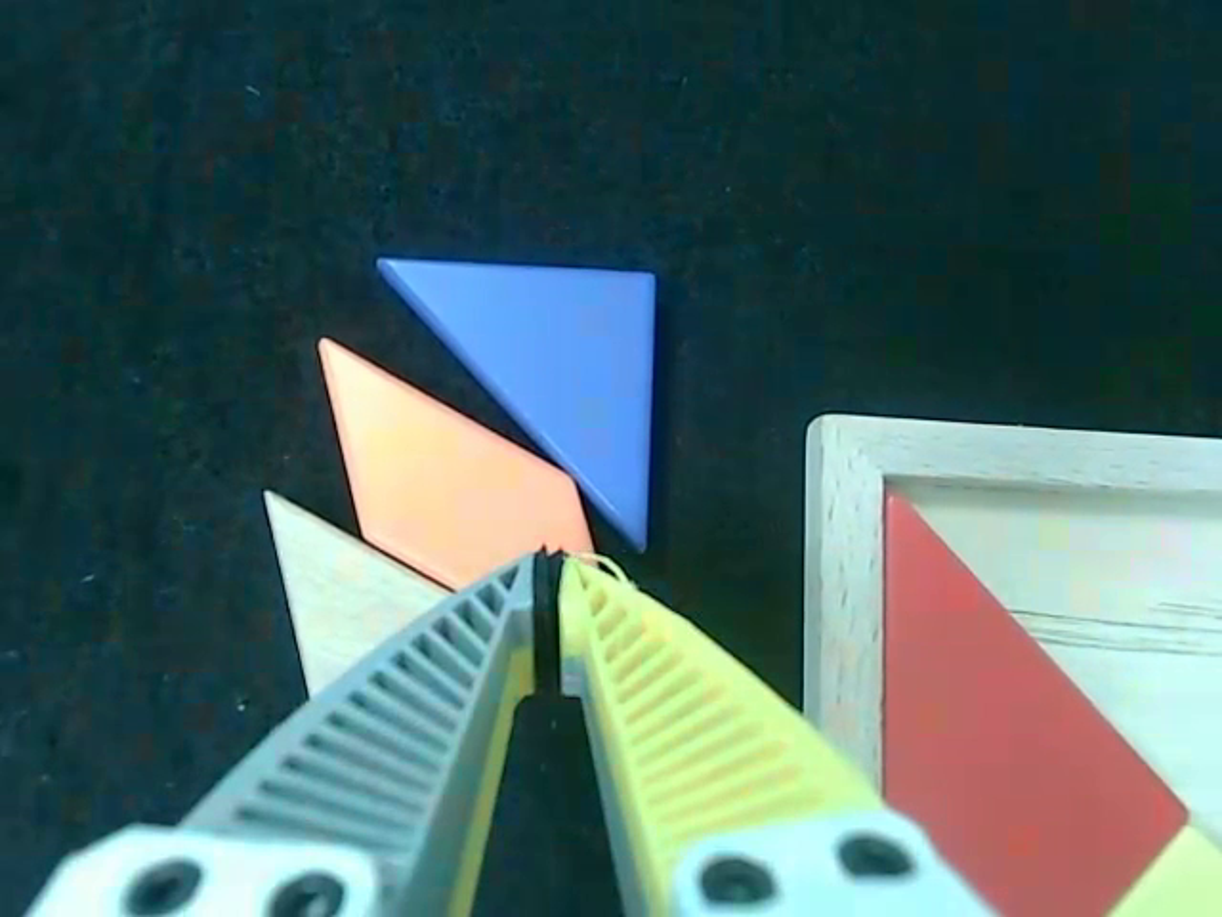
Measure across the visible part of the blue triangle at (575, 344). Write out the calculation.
True size ≈ 3.3 cm
Edges: (507, 408), (649, 275)
Size in pixels = √((649 − 507)² + (408 − 275)²) = 195 px
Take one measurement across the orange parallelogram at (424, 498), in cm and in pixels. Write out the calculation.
True size ≈ 2.5 cm
Edges: (393, 554), (469, 421)
Size in pixels = √((469 − 393)² + (554 − 421)²) = 153 px
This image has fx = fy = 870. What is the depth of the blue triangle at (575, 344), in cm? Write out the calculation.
Distance = focal length × true size / size in pixels = 870 × 3.3 / 195 = 14.7 cm
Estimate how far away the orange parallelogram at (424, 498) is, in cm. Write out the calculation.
Distance = focal length × true size / size in pixels = 870 × 2.5 / 153 = 14.2 cm
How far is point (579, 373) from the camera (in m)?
0.145
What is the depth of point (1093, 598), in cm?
14.7
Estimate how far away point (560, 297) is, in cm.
14.7
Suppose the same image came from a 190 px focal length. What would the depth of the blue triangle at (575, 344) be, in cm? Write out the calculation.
Distance = focal length × true size / size in pixels = 190 × 3.3 / 195 = 3.2 cm
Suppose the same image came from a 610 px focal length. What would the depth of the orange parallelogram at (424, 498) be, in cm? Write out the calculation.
Distance = focal length × true size / size in pixels = 610 × 2.5 / 153 = 10.0 cm
